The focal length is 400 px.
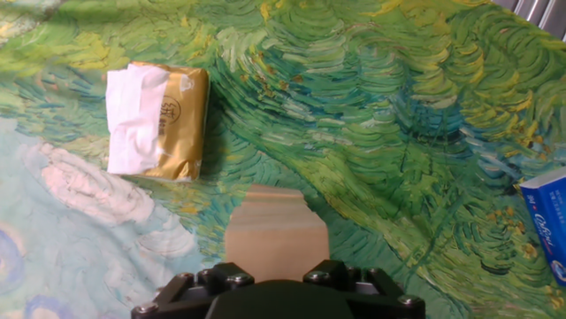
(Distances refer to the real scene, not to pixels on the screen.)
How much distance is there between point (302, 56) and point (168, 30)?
177 millimetres

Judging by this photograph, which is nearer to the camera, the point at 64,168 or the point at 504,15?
the point at 64,168

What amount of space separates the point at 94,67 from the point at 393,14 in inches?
15.68

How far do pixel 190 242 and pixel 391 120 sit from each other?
0.307m

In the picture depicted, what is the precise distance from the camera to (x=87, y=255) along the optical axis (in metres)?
0.508

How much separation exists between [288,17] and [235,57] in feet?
0.291

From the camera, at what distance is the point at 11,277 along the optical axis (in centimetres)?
50.2

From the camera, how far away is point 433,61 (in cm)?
54.1

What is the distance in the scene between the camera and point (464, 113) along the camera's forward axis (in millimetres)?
541

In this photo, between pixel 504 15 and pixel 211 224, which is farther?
pixel 504 15

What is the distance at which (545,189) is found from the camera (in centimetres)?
50.3

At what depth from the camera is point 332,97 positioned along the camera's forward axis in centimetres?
53.2

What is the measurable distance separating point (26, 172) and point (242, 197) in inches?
10.73

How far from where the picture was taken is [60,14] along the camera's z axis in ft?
1.677

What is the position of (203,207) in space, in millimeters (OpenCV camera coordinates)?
(-106, 67, 516)

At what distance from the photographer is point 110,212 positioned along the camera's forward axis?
51.0 cm

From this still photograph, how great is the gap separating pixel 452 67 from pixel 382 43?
10.1cm

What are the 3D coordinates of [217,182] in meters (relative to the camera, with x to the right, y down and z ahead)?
(-0.089, 0.034, 0.518)

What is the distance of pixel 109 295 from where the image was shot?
50.8 cm

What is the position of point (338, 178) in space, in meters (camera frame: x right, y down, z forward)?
(0.069, 0.030, 0.526)
